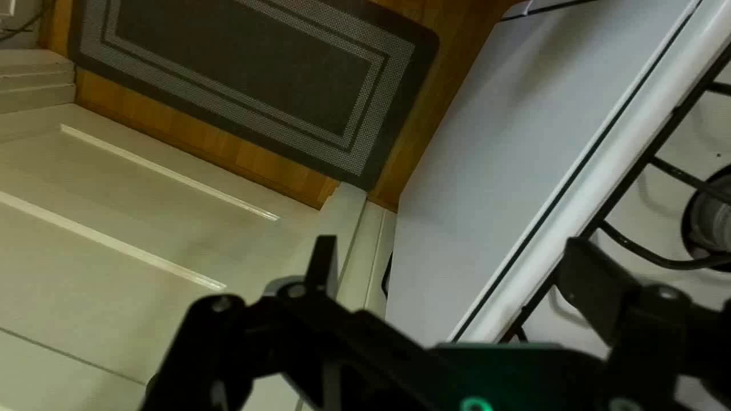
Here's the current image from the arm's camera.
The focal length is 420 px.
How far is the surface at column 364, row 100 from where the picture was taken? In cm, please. 129 cm.
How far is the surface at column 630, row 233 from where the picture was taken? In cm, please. 35 cm.
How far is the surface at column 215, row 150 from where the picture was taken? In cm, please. 141 cm.
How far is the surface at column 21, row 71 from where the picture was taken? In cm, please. 118 cm.
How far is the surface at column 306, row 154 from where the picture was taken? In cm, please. 138 cm.
